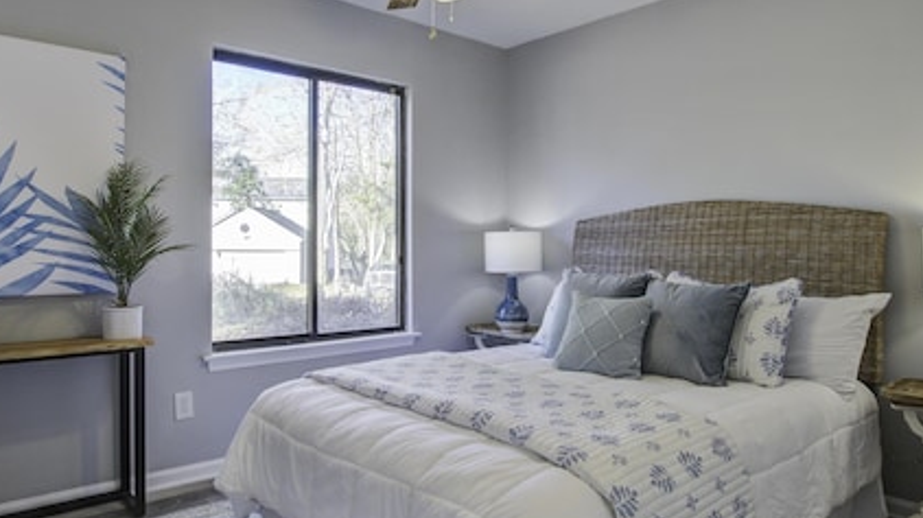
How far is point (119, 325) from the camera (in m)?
2.855
